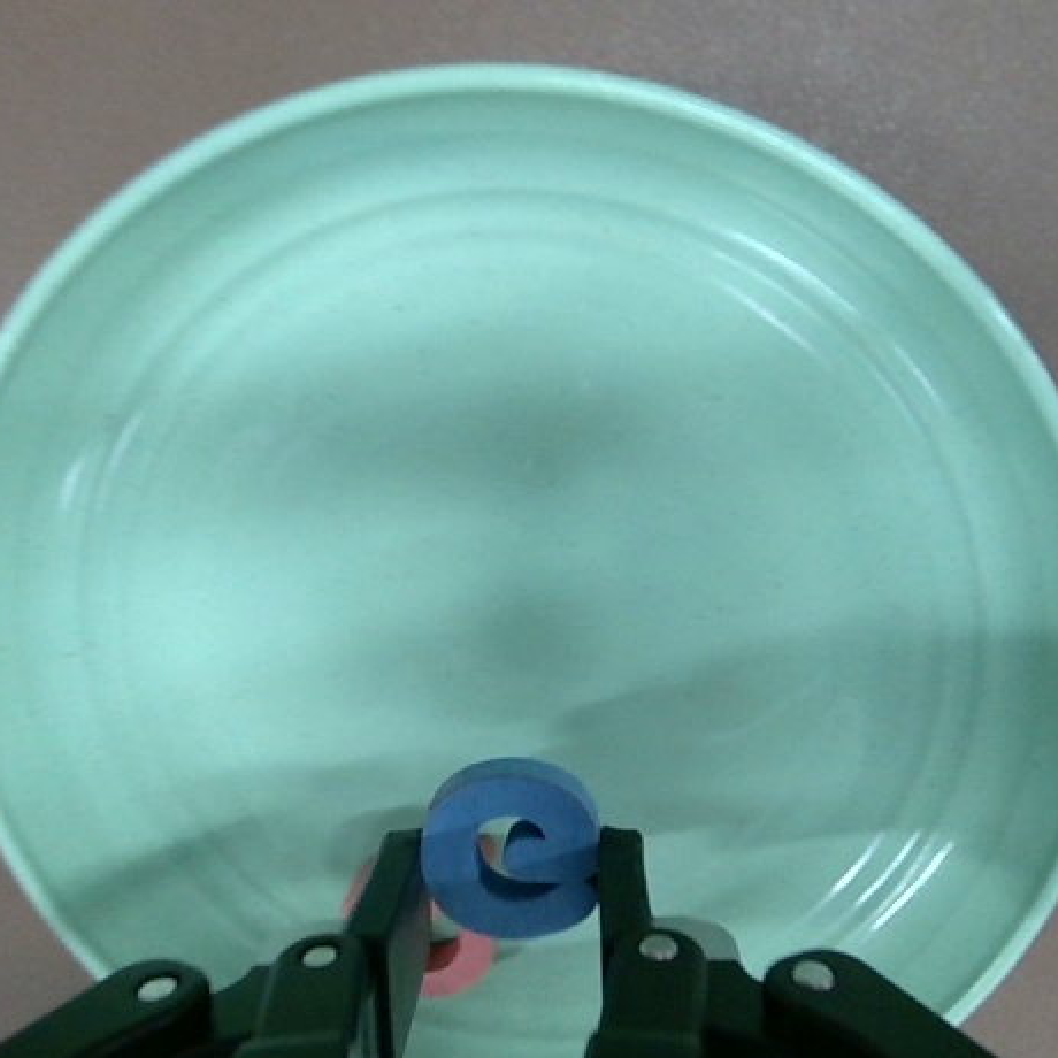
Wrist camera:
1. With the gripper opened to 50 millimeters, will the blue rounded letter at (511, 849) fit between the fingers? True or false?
True.
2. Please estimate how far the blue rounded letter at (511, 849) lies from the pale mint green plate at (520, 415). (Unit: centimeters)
Somewhere around 7 centimeters.
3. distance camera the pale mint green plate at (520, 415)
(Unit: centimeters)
The pale mint green plate at (520, 415) sits about 16 centimeters away.
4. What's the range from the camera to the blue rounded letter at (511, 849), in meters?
Approximately 0.15 meters.
